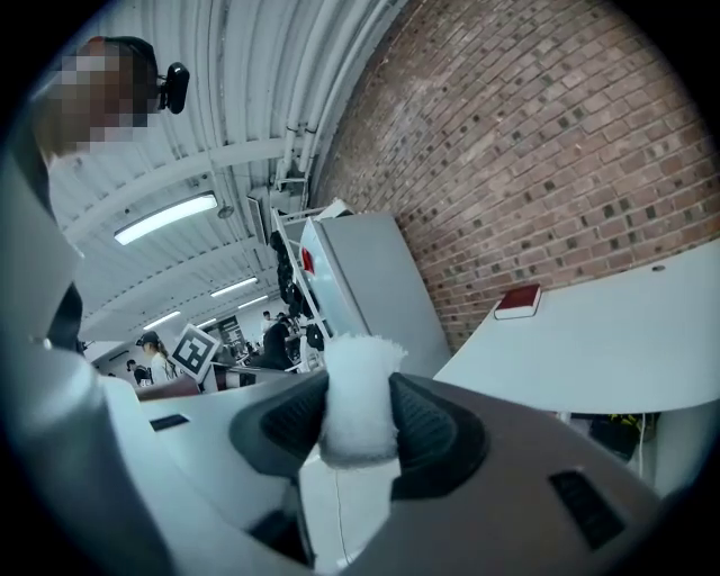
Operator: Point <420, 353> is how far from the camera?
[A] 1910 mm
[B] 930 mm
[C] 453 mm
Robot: B
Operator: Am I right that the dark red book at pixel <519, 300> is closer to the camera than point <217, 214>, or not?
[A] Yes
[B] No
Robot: A
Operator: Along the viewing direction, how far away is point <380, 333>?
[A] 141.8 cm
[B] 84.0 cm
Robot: B
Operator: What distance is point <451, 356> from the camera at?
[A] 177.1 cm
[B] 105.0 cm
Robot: B
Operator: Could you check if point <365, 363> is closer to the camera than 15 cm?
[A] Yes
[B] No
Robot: A
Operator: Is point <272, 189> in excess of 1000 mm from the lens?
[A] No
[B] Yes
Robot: B
